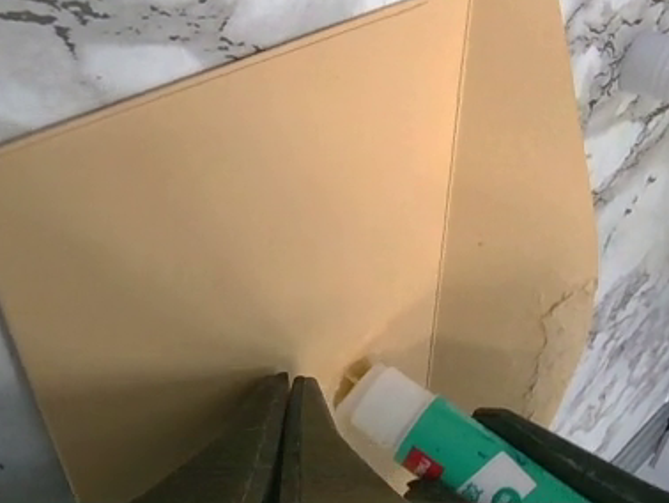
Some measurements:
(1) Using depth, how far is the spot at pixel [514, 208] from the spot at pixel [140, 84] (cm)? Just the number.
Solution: 11.3
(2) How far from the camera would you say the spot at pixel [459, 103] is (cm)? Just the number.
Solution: 16.3
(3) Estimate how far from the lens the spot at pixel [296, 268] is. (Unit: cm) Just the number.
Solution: 14.0
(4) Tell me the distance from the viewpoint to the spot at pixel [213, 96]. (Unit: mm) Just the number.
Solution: 108
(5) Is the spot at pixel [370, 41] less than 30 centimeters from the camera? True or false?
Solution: True
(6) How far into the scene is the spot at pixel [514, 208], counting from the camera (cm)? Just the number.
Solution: 18.3
